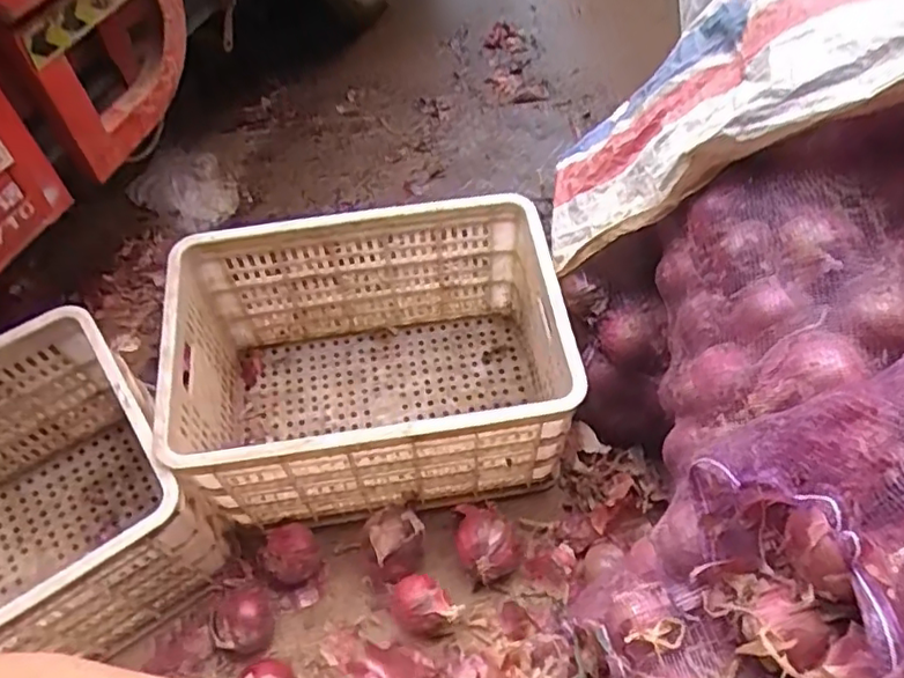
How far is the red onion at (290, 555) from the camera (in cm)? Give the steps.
Edge pixels: (290, 522), (290, 588)
Real size: about 9.5 cm
Apparent size = 588 - 522 = 66 px
Focal length: about 690 px
Depth = focal length * real size / apparent size = 690 * 9.5 / 66 = 99.3 cm
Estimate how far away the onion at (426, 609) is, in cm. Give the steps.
Edge pixels: (395, 583), (451, 631)
Real size: about 10.3 cm
Apparent size = sqrt((451 - 395)^2 + (631 - 583)^2) = 74 px
Depth = focal length * real size / apparent size = 690 * 10.3 / 74 = 96.0 cm
